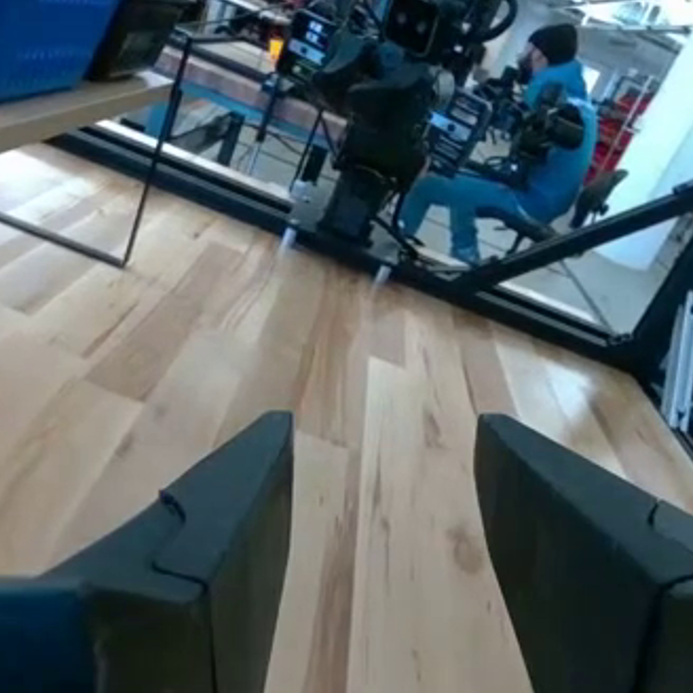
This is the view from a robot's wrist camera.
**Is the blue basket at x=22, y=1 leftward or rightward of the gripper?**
It's left for the blue basket at x=22, y=1.

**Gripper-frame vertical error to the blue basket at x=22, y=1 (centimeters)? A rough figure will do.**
The gripper should go 8 cm up.

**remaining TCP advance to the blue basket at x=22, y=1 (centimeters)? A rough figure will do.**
19 cm forward.

